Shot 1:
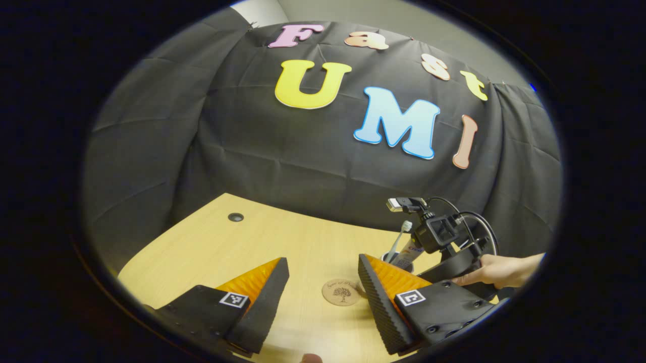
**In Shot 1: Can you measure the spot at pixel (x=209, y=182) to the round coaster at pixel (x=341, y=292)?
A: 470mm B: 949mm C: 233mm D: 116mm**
B

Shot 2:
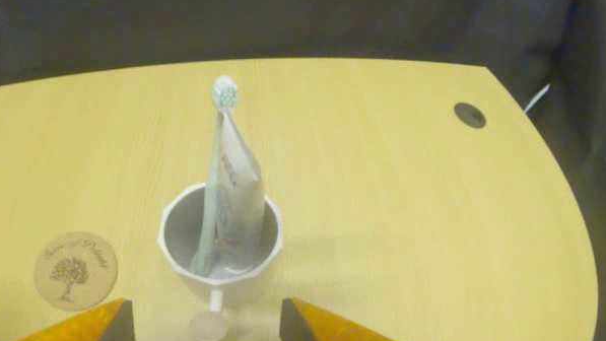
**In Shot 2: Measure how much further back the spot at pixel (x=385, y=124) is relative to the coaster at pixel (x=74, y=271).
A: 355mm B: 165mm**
B

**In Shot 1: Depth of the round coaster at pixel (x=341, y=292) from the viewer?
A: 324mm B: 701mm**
A

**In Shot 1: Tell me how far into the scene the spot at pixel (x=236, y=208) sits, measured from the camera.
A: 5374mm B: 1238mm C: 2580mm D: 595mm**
D

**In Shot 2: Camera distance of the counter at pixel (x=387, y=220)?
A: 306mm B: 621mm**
A

